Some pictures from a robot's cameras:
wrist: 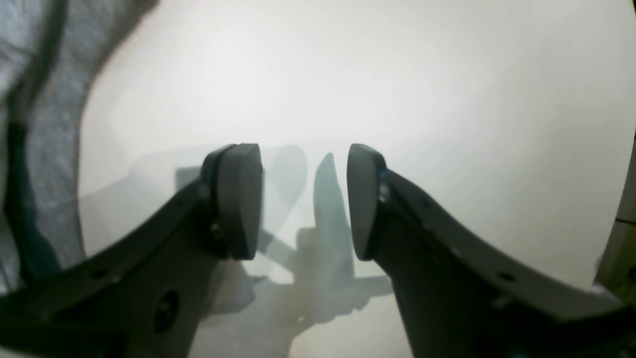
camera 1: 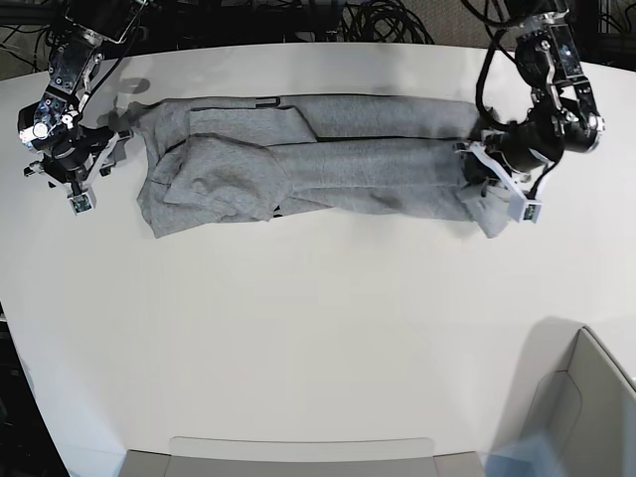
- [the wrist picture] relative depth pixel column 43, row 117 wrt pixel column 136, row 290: 45 millimetres
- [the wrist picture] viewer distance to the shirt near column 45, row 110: 99 millimetres
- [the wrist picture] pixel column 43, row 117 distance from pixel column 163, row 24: 56 millimetres
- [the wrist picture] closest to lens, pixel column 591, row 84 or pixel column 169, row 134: Pixel column 169, row 134
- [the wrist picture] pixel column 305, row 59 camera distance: 124 millimetres
